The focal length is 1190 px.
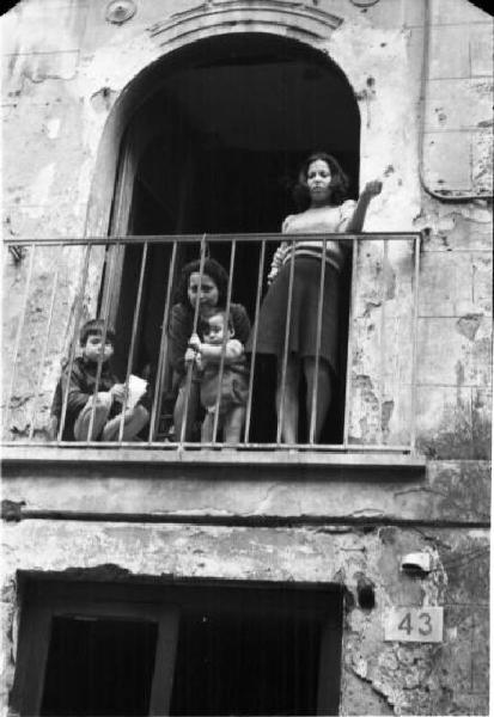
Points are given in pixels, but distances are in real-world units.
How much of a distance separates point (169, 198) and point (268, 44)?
4.91ft

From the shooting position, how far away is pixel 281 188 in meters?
9.73

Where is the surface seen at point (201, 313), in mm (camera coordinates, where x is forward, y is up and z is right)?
(6895, 259, -263)

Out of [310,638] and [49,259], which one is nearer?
[310,638]

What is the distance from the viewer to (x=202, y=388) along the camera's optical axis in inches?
263

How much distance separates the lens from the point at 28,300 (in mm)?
7219

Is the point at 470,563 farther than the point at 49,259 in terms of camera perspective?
No

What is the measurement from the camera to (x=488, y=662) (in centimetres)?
565

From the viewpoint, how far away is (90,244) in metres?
6.99

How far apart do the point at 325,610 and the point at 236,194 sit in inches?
179

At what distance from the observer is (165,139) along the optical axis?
8734 mm

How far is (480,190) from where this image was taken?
6.84 meters

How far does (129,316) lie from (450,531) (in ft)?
9.54

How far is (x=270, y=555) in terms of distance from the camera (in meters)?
6.02

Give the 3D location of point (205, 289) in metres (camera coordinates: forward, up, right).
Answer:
(6.91, 0.40, -0.24)

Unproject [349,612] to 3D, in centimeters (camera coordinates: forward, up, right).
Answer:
(587, -125, 51)

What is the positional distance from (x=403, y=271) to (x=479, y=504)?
1.46 metres

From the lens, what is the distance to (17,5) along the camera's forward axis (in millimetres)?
8211

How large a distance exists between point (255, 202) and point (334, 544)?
449 cm

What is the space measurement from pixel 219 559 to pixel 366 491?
0.83 m
